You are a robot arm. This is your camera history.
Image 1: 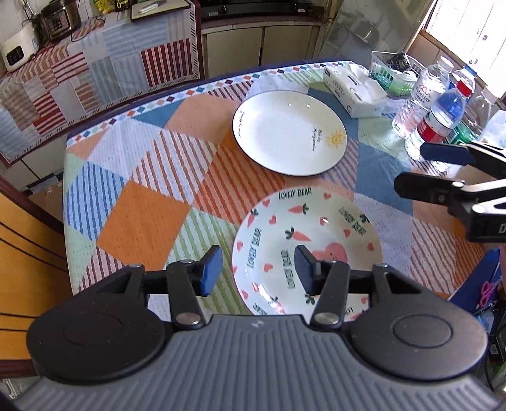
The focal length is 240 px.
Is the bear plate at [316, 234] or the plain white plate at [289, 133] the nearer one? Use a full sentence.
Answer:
From the camera's viewpoint, the closer of the bear plate at [316, 234] and the plain white plate at [289, 133] is the bear plate.
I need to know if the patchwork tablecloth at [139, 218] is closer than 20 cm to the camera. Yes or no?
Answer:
no
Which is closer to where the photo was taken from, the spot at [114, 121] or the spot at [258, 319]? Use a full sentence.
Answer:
From the camera's viewpoint, the closer of the spot at [114, 121] and the spot at [258, 319] is the spot at [258, 319].
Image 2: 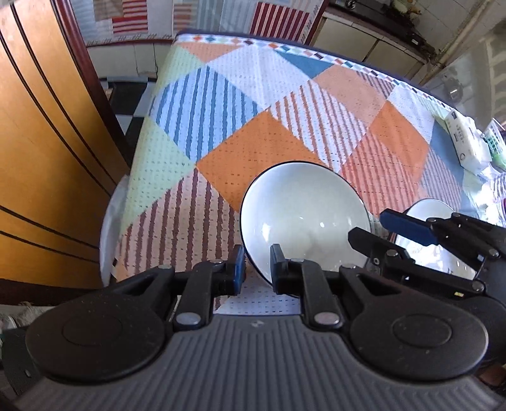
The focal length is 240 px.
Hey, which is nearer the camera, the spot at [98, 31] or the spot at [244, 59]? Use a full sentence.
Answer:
Comparing the spot at [98, 31] with the spot at [244, 59], the nearer to the camera is the spot at [244, 59].
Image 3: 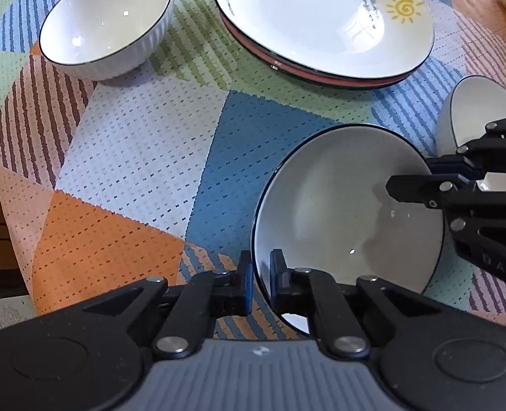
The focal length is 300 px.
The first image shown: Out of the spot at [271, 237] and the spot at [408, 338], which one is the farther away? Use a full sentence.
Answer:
From the camera's viewpoint, the farther of the spot at [271, 237] and the spot at [408, 338] is the spot at [271, 237].
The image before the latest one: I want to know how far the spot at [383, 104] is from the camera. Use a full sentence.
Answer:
The range from the camera to the spot at [383, 104] is 37.4 cm.
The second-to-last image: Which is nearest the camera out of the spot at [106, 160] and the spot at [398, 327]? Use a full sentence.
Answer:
When the spot at [106, 160] and the spot at [398, 327] are compared by distance to the camera, the closer is the spot at [398, 327].
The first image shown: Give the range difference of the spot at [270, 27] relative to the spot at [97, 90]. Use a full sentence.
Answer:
The range offset of the spot at [270, 27] beyond the spot at [97, 90] is 15.6 cm.
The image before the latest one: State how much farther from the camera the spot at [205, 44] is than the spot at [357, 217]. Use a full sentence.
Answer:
From the camera, the spot at [205, 44] is more distant than the spot at [357, 217] by 14.2 cm.
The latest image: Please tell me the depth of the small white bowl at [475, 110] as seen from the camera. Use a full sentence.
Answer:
The small white bowl at [475, 110] appears at a camera distance of 20.3 cm.
